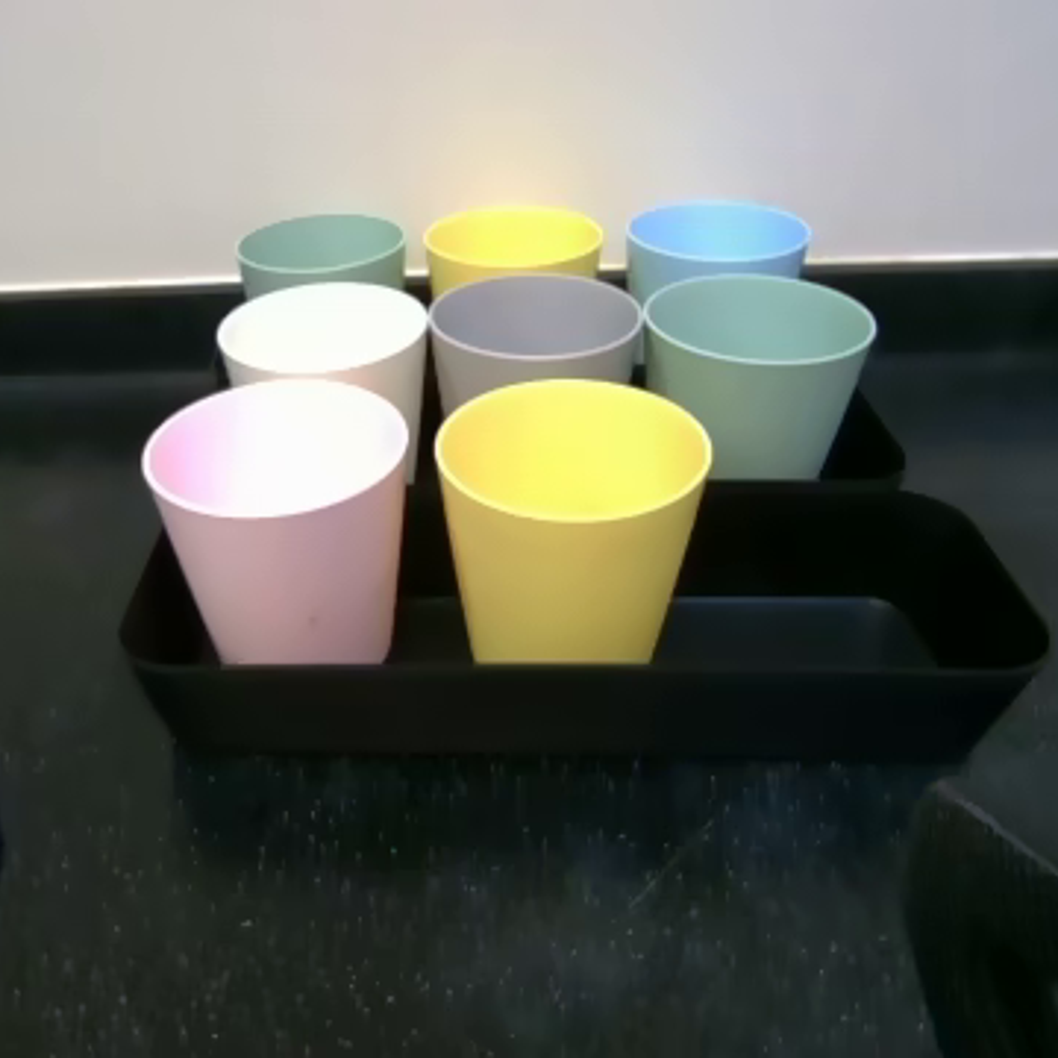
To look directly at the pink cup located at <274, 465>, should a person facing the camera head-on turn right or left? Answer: Right
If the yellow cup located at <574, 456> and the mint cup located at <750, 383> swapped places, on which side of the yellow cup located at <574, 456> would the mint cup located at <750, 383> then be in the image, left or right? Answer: Left
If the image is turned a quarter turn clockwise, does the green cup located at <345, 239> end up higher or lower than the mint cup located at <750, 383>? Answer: Higher
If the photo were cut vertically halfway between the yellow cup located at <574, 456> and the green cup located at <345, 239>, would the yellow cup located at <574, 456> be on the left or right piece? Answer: Right
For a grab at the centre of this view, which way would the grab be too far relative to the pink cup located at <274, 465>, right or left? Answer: Right
